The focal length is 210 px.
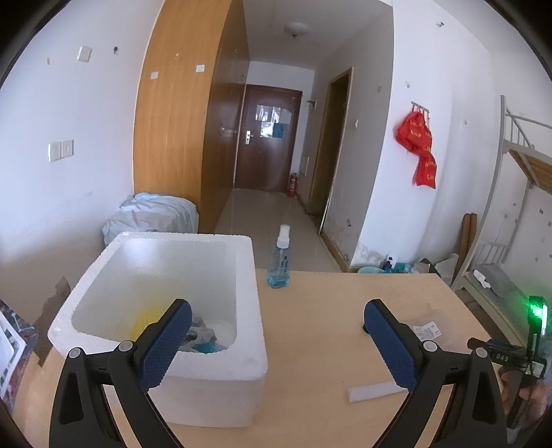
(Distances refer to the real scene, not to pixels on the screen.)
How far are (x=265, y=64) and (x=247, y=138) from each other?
1506 mm

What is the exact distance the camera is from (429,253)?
1.781 m

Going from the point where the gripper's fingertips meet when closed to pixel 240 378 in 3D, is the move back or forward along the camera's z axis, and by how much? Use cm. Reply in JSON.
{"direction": "back", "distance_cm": 3.1}

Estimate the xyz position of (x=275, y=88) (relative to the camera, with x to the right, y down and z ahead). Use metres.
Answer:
(-0.019, -2.709, 3.088)

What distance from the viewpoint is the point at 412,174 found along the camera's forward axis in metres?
1.392

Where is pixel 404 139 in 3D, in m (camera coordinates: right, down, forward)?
(0.914, -0.721, 1.194)

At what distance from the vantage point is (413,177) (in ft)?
4.613

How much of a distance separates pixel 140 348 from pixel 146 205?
1.491m

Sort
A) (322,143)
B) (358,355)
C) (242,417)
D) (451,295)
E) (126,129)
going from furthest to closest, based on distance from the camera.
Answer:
(322,143) → (126,129) → (451,295) → (358,355) → (242,417)

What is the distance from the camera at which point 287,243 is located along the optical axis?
1.281 feet

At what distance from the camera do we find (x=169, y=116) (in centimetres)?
116.1

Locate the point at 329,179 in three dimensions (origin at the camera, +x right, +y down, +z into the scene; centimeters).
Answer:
(71.3, -81.7, 275.4)

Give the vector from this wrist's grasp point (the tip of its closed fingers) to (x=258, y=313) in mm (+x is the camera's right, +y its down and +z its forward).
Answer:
(-13, 19, 18)

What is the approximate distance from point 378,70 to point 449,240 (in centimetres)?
182.5

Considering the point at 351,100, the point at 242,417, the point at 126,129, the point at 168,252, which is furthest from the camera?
the point at 351,100

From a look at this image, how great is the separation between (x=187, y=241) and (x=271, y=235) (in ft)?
6.975

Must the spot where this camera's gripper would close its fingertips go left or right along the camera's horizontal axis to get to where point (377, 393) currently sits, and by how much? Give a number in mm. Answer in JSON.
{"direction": "right", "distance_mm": 143}

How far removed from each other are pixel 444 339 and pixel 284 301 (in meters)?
0.361

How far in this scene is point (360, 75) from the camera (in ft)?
4.839

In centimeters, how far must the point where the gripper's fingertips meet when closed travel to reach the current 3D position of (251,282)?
5.3

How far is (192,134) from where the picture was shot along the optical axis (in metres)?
1.253

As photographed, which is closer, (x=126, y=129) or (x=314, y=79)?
(x=126, y=129)

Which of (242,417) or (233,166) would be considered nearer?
(242,417)

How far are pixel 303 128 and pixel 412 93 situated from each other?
8.617 feet

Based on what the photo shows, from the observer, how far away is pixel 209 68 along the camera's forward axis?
1.037 m

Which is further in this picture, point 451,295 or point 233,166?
point 233,166

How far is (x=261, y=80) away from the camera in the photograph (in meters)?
3.004
